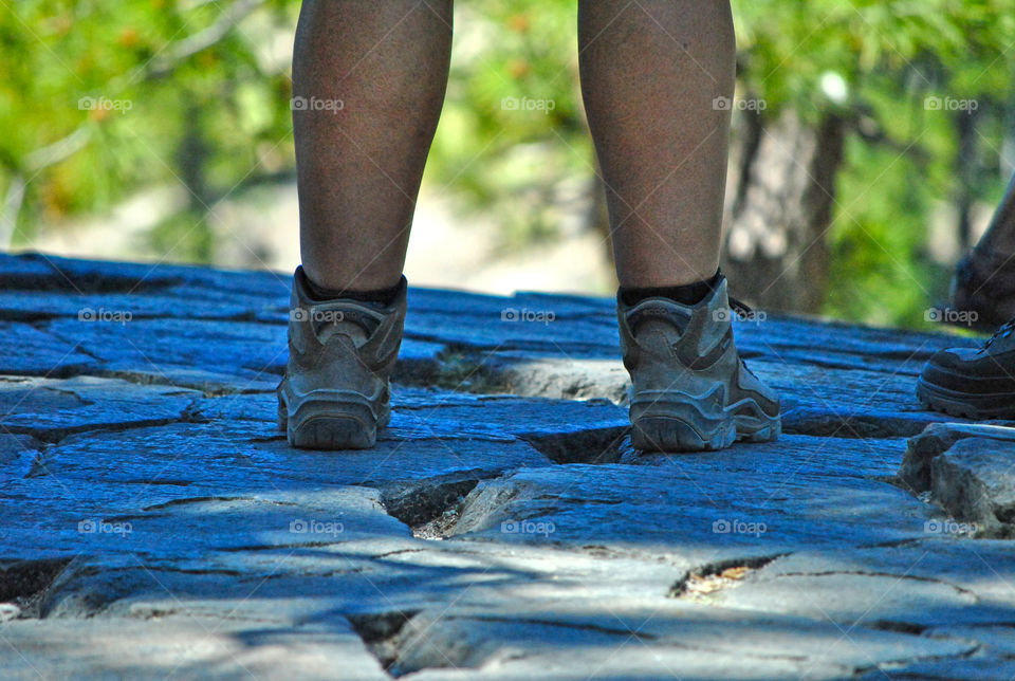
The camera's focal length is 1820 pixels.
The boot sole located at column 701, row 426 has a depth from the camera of 1.67 meters.
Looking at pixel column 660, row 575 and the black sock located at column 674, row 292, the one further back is the black sock located at column 674, row 292.
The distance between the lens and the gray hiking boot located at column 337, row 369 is 1.68 meters.
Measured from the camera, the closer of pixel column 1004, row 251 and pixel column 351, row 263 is pixel column 351, row 263.
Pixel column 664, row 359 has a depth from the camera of 1.68 meters.
